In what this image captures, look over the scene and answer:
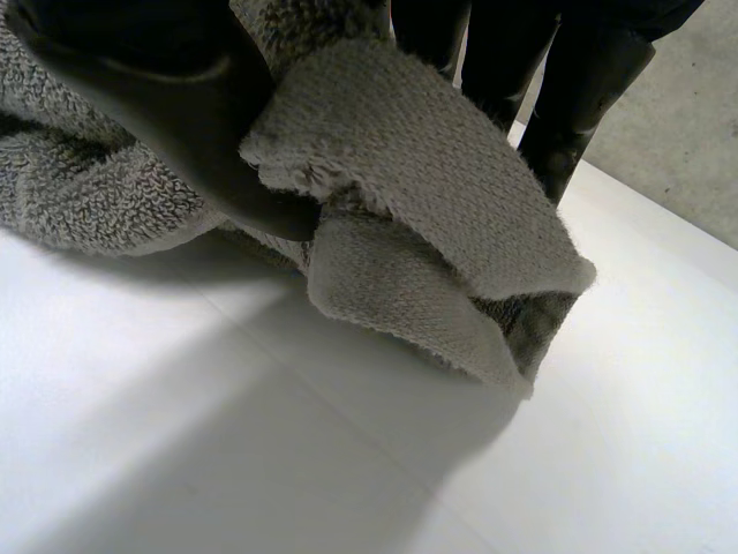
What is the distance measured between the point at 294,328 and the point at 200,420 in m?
0.049

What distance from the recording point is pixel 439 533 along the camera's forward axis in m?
0.131

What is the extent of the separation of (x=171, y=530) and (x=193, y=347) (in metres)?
0.054

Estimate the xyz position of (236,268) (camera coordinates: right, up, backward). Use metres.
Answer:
(-0.050, 0.002, -0.179)

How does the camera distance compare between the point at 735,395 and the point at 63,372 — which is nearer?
the point at 63,372

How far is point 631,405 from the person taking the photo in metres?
0.210

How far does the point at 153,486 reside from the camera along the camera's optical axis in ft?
0.371

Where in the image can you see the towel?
(438, 186)

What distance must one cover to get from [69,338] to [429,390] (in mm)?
119

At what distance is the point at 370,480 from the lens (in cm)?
13.6

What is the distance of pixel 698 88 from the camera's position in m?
0.489

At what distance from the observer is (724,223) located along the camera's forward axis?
51.9cm

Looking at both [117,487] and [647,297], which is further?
[647,297]

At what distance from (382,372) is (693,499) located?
5.41 inches

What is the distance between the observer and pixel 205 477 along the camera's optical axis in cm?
11.9

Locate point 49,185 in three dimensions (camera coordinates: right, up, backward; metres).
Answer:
(-0.105, 0.029, -0.150)

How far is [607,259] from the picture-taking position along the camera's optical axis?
33.5 centimetres

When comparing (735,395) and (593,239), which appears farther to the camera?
(593,239)
